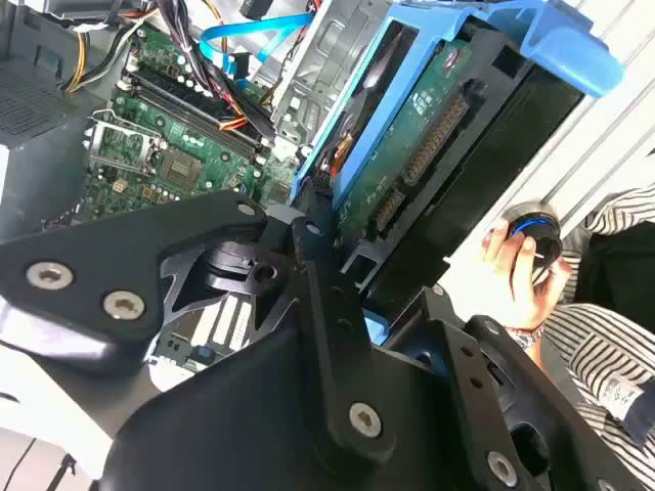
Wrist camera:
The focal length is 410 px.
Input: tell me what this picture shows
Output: a black robot gripper is held over an opened-up computer with a green board, cables and a blue bracket, while someone in a striped top rests a hand on a round black object at the right.
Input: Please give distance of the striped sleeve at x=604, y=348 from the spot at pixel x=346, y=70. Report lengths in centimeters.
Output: 70.3 centimetres
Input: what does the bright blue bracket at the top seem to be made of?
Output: it looks like it's made of plastic.
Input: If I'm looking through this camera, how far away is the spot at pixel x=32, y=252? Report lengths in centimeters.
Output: 6.6 centimetres
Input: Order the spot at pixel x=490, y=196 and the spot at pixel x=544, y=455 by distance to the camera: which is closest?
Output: the spot at pixel x=544, y=455
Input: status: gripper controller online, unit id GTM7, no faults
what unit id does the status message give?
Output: it's GTM7
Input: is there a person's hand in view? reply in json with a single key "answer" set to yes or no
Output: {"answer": "yes"}
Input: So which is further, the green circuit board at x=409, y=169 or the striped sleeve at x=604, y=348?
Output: the striped sleeve
